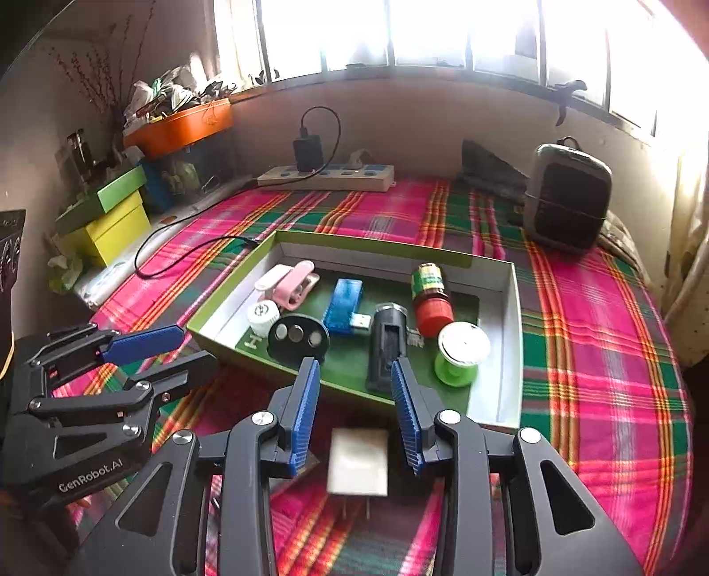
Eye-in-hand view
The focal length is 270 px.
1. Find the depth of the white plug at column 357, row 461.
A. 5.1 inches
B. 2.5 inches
A
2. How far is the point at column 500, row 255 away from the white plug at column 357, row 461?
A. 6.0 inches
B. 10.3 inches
B
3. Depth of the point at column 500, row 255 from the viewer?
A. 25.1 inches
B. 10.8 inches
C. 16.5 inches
B
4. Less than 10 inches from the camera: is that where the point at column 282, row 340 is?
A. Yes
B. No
A
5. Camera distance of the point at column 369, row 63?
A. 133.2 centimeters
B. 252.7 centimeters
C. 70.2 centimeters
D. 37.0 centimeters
D
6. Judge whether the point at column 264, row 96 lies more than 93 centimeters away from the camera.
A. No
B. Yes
A
